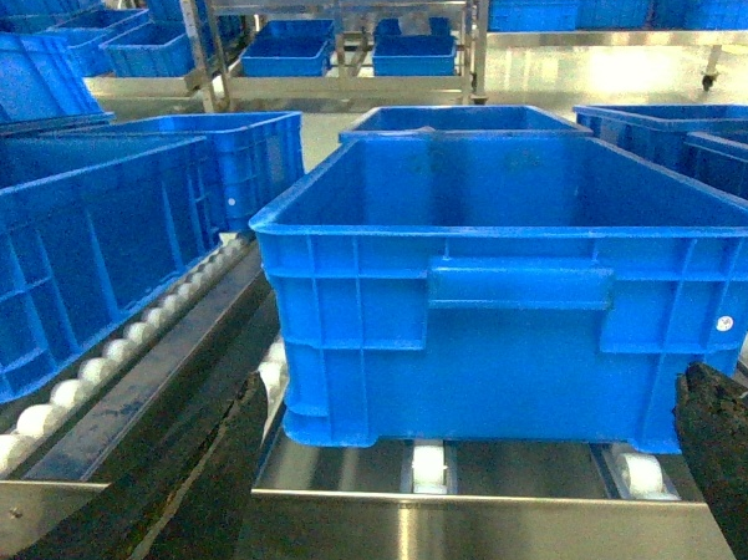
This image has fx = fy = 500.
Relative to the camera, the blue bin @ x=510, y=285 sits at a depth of 27.4 cm.
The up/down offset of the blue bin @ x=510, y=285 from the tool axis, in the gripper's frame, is 6.3 cm down.
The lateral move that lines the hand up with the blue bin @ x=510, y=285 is 4.4 cm right.
